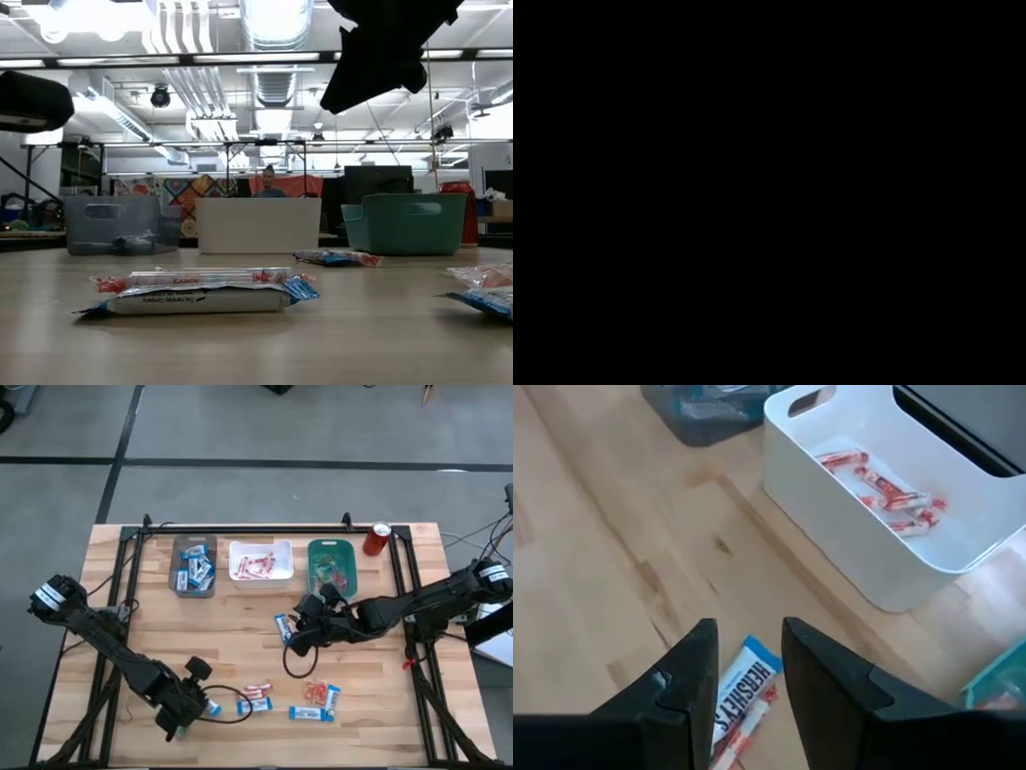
Distance between end-effector fingertips and the white bin seen at (910, 496)? 0.281 meters
